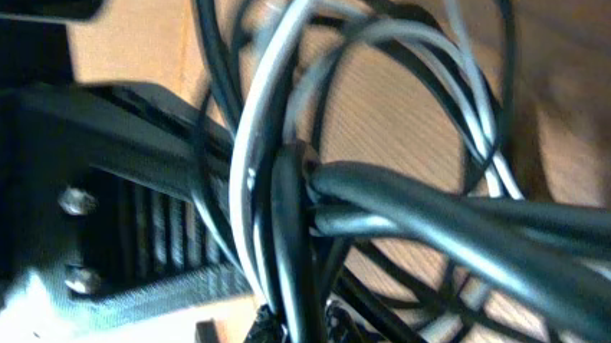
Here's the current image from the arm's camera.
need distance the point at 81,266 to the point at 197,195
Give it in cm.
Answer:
3.3 cm
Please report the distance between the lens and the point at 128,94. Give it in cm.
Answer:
12.9 cm
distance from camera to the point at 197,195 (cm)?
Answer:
10.8 cm
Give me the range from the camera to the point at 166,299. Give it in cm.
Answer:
11.5 cm
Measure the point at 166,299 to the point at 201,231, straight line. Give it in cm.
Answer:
2.1 cm
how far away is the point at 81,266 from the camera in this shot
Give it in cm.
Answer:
10.9 cm
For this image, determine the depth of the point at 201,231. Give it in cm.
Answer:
11.1 cm
